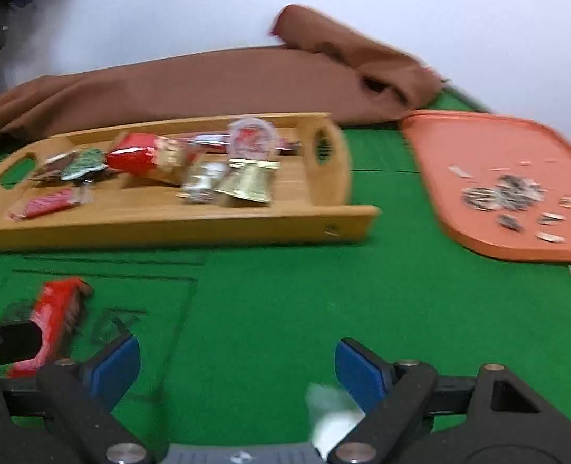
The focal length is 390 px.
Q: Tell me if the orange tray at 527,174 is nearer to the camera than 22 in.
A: yep
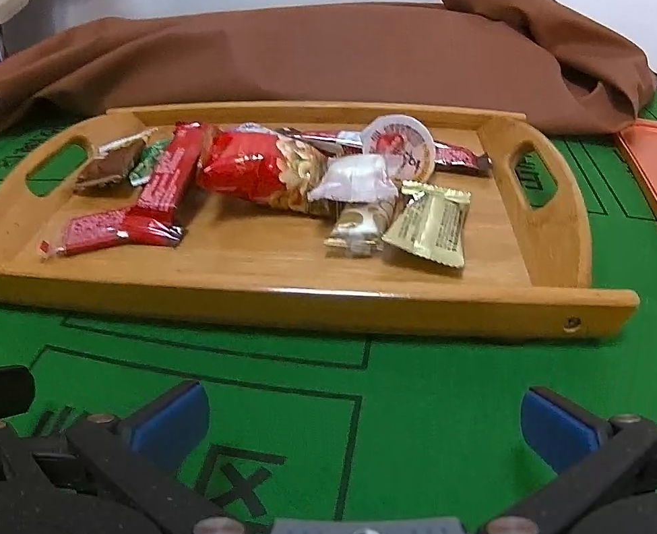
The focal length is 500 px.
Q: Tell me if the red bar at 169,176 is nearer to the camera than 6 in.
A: nope
